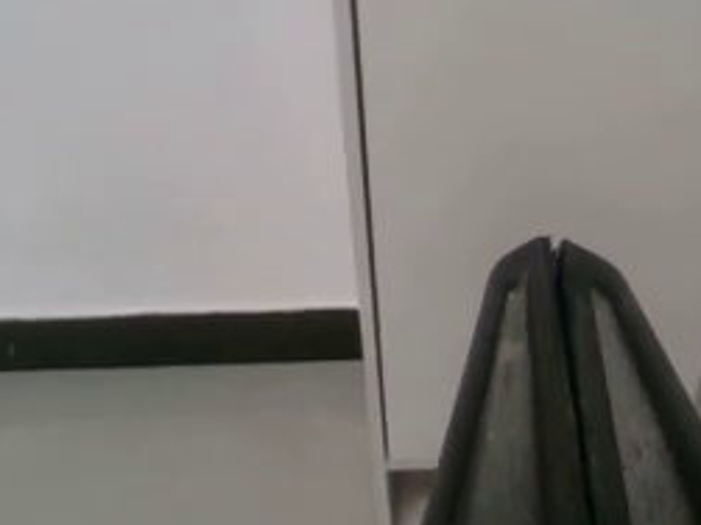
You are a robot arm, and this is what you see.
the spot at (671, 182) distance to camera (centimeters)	62.6
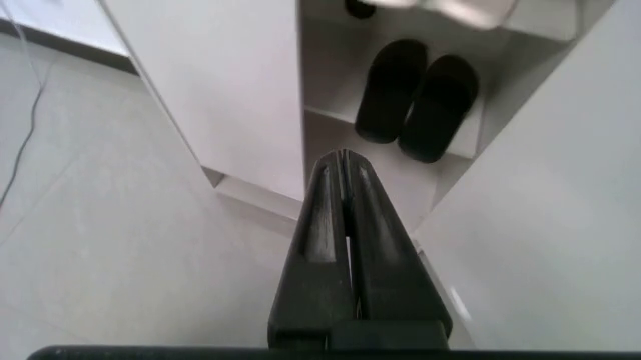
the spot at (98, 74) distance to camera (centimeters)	111.3
